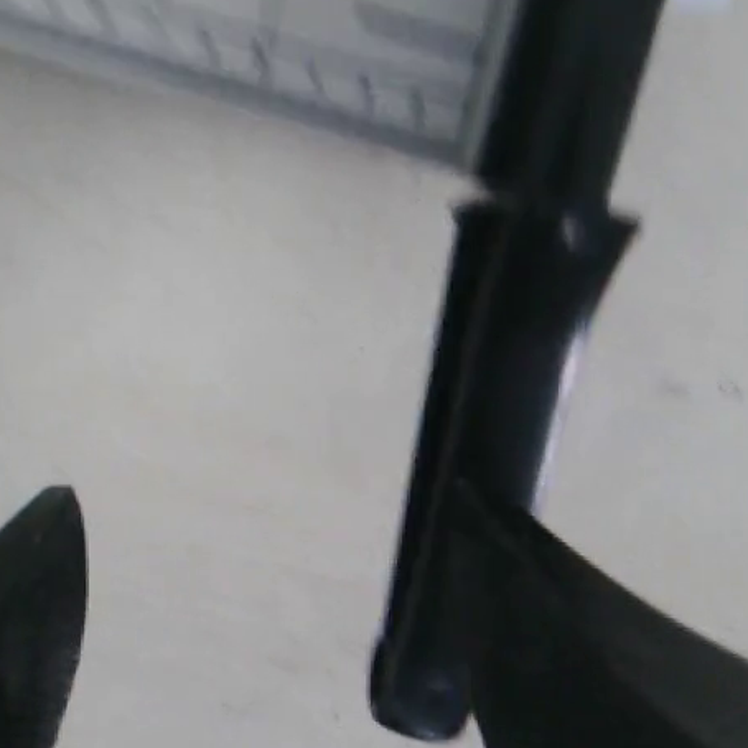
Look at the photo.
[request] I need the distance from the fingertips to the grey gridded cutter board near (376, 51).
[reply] ~94 millimeters
